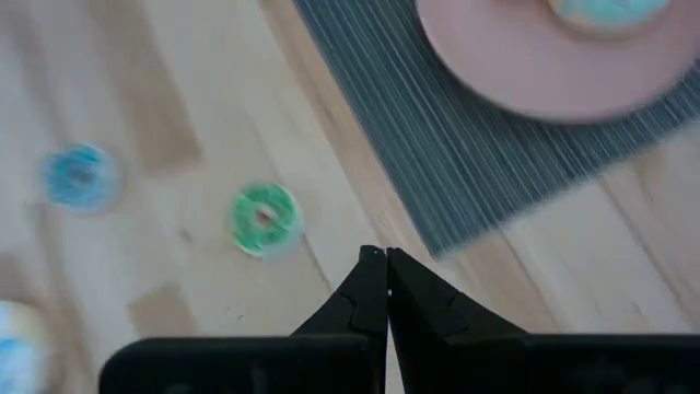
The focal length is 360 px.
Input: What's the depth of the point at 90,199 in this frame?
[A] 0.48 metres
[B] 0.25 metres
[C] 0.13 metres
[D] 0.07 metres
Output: [B] 0.25 metres
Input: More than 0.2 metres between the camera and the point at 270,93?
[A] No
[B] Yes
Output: [B] Yes
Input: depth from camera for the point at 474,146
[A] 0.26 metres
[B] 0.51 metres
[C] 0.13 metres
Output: [A] 0.26 metres
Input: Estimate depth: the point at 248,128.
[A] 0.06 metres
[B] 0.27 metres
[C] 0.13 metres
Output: [B] 0.27 metres
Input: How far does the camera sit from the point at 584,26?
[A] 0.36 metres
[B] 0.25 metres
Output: [B] 0.25 metres
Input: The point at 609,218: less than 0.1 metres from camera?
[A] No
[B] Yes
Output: [A] No
